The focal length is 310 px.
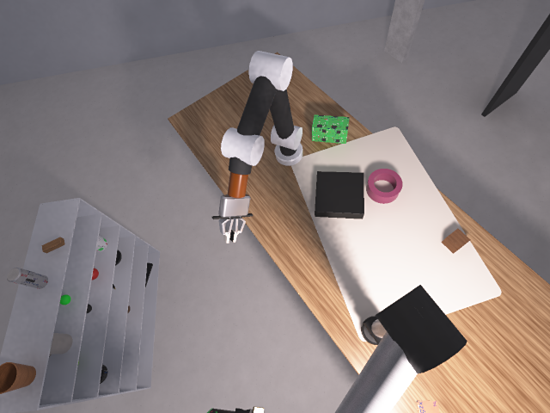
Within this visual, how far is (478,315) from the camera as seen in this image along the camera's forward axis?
907 mm

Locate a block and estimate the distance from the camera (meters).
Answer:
(455, 241), 0.956 meters

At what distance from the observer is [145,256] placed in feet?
6.286

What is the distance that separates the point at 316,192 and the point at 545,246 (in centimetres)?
163.2

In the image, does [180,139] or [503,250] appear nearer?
[503,250]

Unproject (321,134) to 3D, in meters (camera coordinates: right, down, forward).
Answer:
(0.179, -0.274, 1.192)

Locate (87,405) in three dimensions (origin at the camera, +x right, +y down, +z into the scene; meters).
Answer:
(-1.052, 1.115, 1.748)

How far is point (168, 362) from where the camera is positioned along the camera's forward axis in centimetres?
179.4

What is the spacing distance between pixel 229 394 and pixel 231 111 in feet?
4.817

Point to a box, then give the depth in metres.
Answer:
(330, 129), 1.155 metres

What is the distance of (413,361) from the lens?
29.6cm

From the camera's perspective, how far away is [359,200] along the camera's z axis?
3.469 ft

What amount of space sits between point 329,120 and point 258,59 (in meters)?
0.456

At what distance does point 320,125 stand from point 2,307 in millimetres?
2374

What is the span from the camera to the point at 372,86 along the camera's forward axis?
8.197ft

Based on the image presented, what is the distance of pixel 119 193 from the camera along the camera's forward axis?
234.5 centimetres

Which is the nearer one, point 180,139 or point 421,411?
point 421,411

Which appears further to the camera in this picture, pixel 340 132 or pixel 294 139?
pixel 340 132

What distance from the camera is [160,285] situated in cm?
199.8
